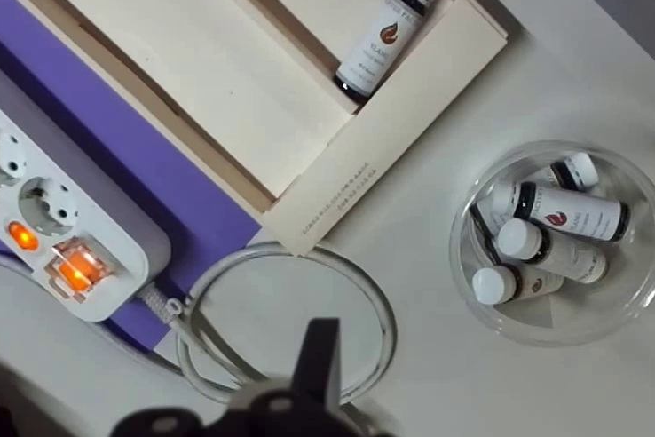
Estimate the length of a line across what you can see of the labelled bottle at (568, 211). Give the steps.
True size: about 7.9 cm
Edge pixels: (493, 195), (628, 224)
Apparent size = sqrt((628 - 493)^2 + (224 - 195)^2) = 138 px
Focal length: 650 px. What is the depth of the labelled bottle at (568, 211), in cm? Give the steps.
Distance = focal length * true size / apparent size = 650 * 7.9 / 138 = 37.2 cm
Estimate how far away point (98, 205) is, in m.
0.412
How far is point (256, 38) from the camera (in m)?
0.398
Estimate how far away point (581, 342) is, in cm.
42.7
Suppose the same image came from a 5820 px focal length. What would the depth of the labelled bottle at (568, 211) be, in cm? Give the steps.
Distance = focal length * true size / apparent size = 5820 * 7.9 / 138 = 333.2 cm
